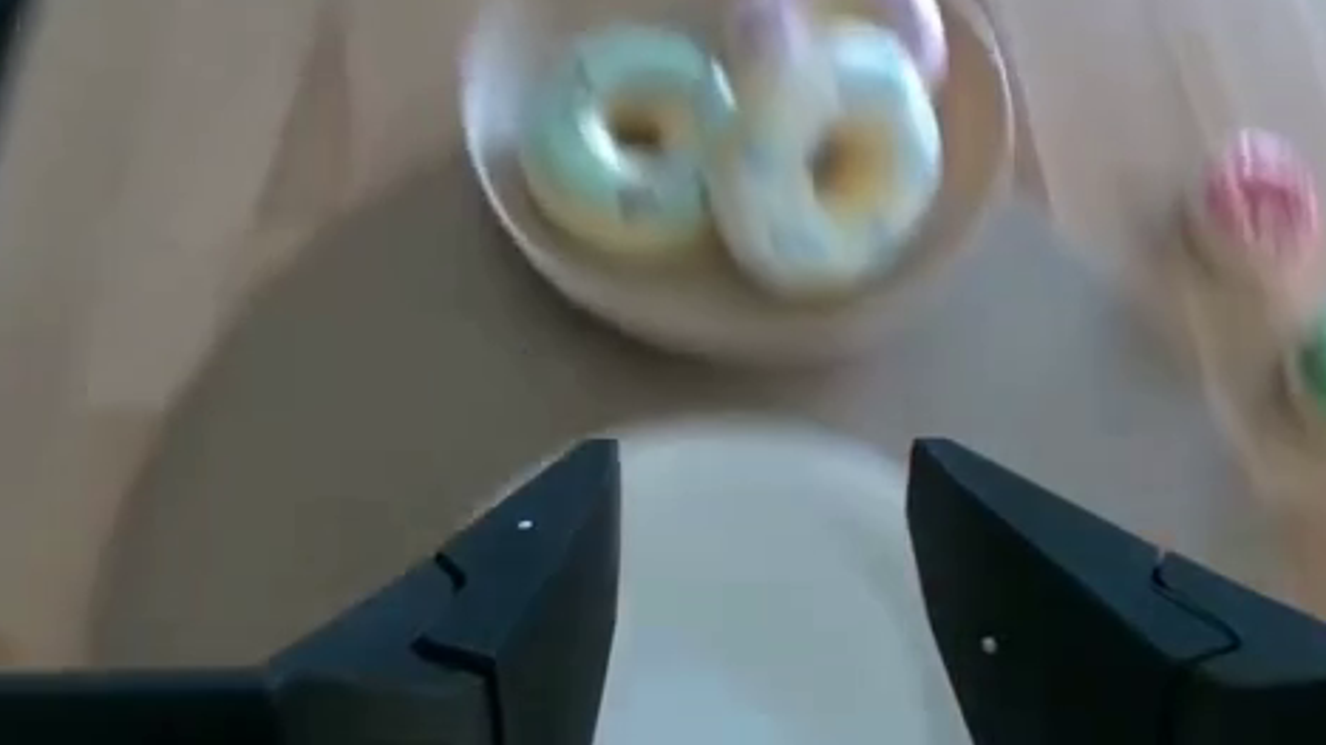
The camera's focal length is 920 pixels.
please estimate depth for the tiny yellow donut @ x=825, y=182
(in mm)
302 millimeters
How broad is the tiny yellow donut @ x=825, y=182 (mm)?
81 millimeters
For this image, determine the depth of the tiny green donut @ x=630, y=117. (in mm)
326 millimeters
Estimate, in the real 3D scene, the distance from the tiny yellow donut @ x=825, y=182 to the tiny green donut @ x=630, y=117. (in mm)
75 millimeters
